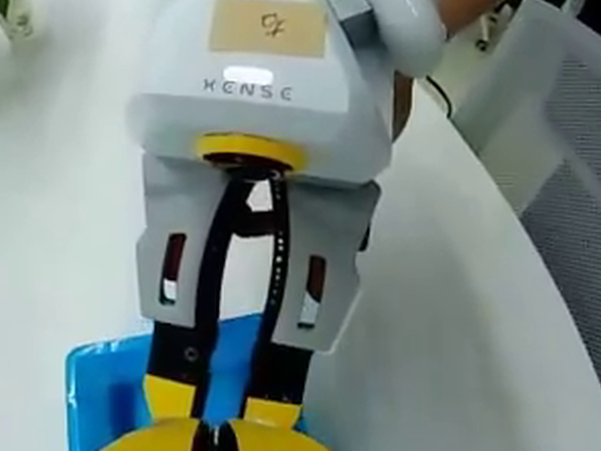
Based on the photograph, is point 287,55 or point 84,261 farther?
point 84,261

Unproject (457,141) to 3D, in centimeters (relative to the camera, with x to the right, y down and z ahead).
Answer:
(15.9, -8.2, 40.2)

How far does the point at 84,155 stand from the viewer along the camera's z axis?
1.232 ft

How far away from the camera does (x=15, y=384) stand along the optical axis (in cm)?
23.3

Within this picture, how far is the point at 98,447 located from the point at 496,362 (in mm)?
258

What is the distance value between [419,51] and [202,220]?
0.094 meters

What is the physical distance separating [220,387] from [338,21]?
0.220 meters

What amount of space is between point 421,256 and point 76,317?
259 mm

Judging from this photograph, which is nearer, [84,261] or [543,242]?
[84,261]

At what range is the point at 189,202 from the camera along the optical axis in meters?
0.150

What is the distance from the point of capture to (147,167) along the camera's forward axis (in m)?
0.148

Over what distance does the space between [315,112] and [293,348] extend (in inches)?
3.63

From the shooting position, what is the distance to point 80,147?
0.383 meters

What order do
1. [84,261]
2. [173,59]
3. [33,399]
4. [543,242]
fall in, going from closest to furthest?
[173,59]
[33,399]
[84,261]
[543,242]

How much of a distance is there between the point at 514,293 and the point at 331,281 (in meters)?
0.218

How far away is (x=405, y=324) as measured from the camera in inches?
11.15

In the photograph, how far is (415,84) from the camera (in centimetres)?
46.3

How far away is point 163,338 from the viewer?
149 mm

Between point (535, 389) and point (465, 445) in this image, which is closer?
point (465, 445)

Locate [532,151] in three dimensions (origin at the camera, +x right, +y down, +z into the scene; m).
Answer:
(0.236, -0.071, 0.380)

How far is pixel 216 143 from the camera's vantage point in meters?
0.096

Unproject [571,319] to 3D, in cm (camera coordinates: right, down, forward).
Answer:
(22.0, 7.1, 28.5)

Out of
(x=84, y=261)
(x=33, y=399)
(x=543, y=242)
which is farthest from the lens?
(x=543, y=242)
